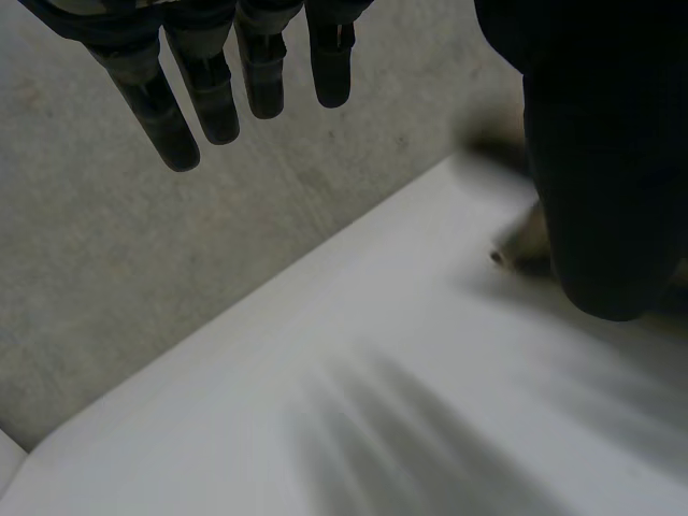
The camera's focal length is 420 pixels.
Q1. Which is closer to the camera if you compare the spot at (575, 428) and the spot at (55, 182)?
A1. spot at (575, 428)

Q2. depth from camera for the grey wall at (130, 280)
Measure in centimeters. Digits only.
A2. 64.7

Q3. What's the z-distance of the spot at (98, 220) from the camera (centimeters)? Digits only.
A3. 62.0

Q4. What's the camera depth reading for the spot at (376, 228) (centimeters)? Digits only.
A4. 64.1

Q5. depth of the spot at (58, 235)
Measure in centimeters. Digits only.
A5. 60.5

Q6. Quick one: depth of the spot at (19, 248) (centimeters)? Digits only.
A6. 59.1

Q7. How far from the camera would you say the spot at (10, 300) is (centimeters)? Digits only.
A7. 59.5

